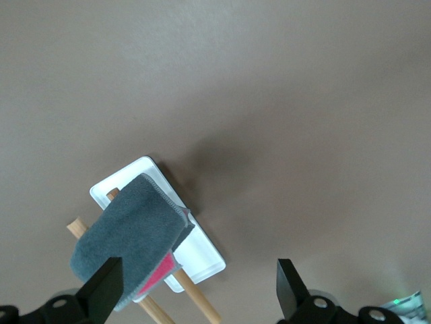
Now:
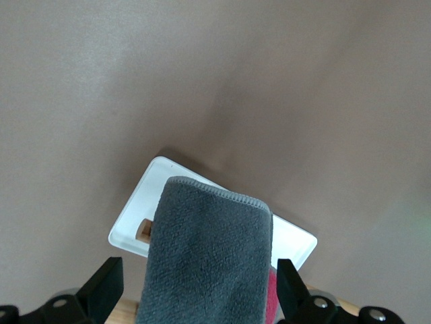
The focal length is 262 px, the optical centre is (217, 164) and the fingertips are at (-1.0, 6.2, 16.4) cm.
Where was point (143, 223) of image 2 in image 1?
[114, 189]
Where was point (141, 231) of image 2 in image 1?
[110, 193]
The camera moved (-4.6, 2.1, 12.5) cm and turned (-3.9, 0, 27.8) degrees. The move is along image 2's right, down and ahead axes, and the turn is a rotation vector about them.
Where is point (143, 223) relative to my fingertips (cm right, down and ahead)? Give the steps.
Match in image 1: (114, 189)
Lens distortion: small
Without the rotation = (114, 189) rotated by (3.9, 0, -27.8) degrees = (134, 216)
Shift in x = 134 - 143 = -9 px, too small to triangulate
Depth ~ 17.2 cm
Right of the camera = (x - centre x) * depth / focal length = (143 - 217) * 17.2 / 262 = -4.9 cm
Down from the camera = (y - centre y) * depth / focal length = (223 - 164) * 17.2 / 262 = 3.9 cm
Offset = (right, down, depth) - fingertips = (-4.9, 3.9, 17.2) - (-1.0, 6.2, 16.4) = (-3.9, -2.3, 0.8) cm
Between the fingers? no
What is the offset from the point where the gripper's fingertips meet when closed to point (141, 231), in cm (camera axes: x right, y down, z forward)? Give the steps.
Match in image 1: (110, 193)
Lens distortion: small
Without the rotation = (110, 193) rotated by (3.9, 0, -27.8) degrees = (133, 222)
Shift in y = 222 - 231 = -9 px, too small to triangulate
Depth ~ 16.9 cm
Right of the camera = (x - centre x) * depth / focal length = (141 - 217) * 16.9 / 262 = -4.9 cm
Down from the camera = (y - centre y) * depth / focal length = (231 - 164) * 16.9 / 262 = 4.3 cm
Offset = (right, down, depth) - fingertips = (-4.9, 4.3, 16.9) - (-1.0, 6.2, 16.4) = (-3.9, -1.9, 0.5) cm
Between the fingers? no
